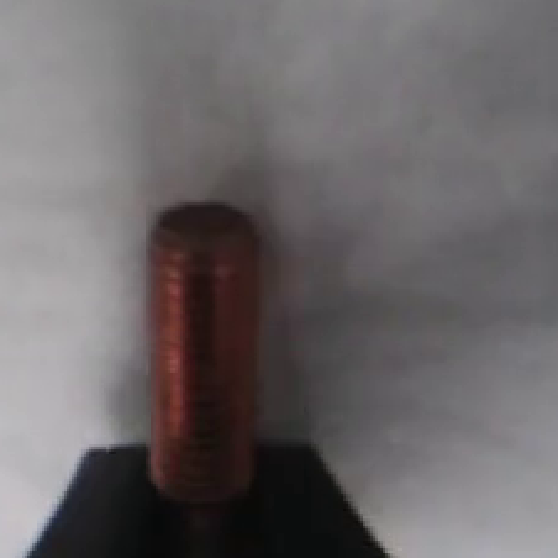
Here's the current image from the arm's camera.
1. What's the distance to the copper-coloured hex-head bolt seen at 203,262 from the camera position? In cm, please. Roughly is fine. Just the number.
10
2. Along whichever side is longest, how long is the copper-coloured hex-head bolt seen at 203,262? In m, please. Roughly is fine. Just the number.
0.03
